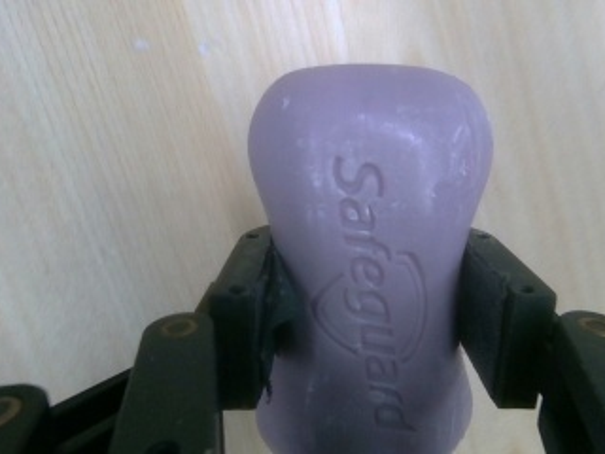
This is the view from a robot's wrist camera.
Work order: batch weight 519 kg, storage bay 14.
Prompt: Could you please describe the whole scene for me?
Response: A pale purple bar of soap with the word "Safeguard" pressed into it sits between the black jaws of a gripper. Behind it is a light, wood-grained surface.

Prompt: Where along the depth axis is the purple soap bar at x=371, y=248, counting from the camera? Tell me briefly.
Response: Roughly 7.1 centimeters from the viewpoint.

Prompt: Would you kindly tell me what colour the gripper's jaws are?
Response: The gripper's jaws are black.

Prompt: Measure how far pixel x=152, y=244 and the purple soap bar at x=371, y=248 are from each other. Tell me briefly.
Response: Looks like 8.8 centimeters.

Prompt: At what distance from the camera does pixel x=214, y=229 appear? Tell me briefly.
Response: It's about 13.7 centimeters away.

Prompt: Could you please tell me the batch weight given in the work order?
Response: 519 kg

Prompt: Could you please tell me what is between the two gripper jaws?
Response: A bar of soap is between the two gripper jaws.

